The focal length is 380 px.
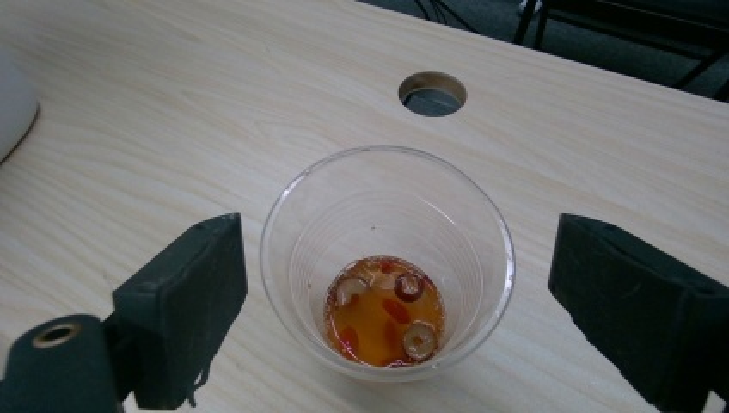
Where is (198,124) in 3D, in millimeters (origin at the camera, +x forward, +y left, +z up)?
(268, 119, 59)

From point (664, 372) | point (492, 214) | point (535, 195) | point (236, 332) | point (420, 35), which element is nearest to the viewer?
point (664, 372)

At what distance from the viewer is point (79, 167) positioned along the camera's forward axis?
250 mm

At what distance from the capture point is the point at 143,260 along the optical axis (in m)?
0.211

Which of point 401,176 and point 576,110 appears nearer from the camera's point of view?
point 401,176

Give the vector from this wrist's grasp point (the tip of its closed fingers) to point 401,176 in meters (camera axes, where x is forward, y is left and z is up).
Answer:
(0.020, -0.004, 0.017)

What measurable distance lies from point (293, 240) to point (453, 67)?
0.226 m

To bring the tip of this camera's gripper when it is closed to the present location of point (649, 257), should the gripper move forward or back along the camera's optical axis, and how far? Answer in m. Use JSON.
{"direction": "back", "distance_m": 0.040}

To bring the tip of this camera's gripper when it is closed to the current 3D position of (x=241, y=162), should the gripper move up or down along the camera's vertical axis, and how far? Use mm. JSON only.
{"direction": "up", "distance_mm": 35}

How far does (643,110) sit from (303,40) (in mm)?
265

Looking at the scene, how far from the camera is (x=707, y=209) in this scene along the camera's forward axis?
21.6cm

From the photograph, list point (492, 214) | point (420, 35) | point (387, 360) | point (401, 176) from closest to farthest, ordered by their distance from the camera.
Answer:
1. point (492, 214)
2. point (401, 176)
3. point (387, 360)
4. point (420, 35)

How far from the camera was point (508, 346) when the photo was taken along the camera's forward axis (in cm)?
17.9

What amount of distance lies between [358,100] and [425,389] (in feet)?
0.640

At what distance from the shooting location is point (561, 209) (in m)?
0.219

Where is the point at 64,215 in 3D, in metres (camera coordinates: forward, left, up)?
(0.229, 0.185, -0.006)

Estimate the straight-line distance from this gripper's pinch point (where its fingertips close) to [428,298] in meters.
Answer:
0.067

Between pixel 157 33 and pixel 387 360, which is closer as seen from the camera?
pixel 387 360

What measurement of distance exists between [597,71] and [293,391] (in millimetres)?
304

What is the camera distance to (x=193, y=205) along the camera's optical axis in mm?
230

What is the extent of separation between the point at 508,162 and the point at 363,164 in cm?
14.5

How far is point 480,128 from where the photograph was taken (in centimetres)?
25.6

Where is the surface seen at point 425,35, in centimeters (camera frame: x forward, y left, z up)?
(31.6, -5.2, 14.5)

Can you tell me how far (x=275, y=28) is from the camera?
329mm

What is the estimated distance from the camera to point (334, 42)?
315 millimetres

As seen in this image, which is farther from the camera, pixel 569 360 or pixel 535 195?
pixel 535 195

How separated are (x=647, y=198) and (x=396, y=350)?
18.0 cm
